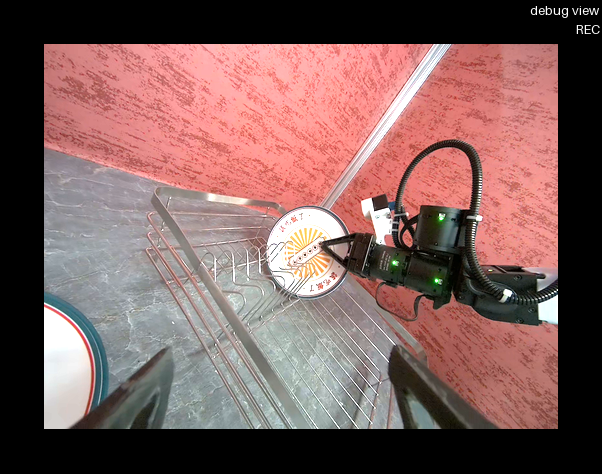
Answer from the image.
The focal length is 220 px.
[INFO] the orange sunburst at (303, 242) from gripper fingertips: 371 millimeters.
